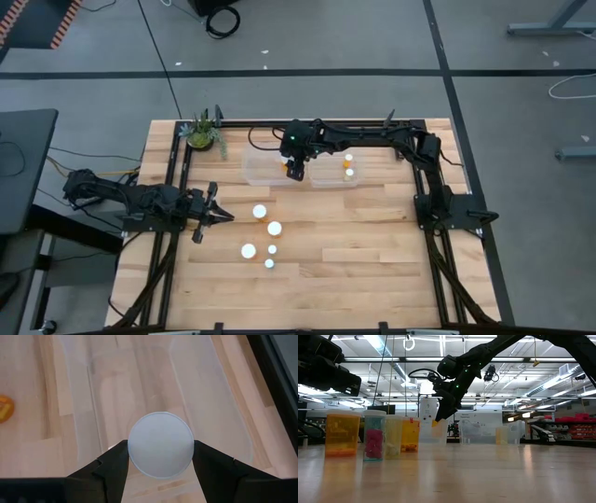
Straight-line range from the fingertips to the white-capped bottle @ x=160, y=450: 9mm.
